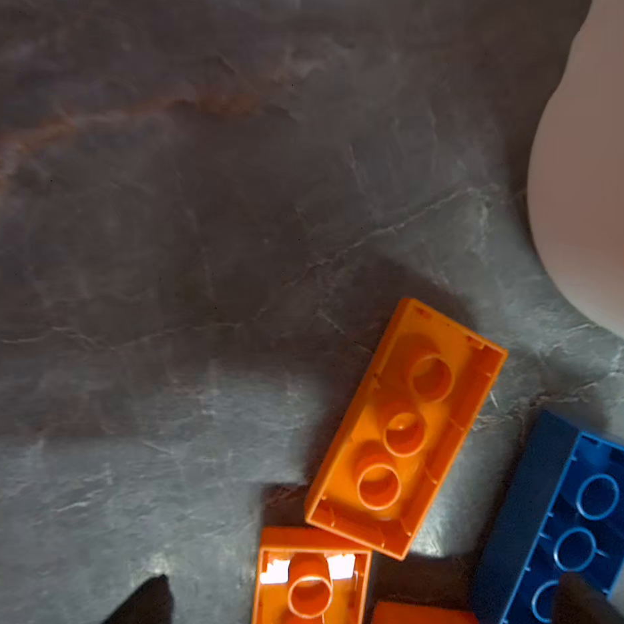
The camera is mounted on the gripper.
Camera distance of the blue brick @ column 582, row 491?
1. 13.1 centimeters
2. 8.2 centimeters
1
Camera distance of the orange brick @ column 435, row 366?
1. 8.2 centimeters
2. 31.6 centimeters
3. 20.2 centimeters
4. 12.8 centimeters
4
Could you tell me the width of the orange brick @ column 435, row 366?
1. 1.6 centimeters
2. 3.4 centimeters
2
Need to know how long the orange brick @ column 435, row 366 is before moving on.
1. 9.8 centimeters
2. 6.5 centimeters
2
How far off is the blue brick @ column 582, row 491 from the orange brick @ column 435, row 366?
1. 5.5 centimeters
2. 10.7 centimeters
1
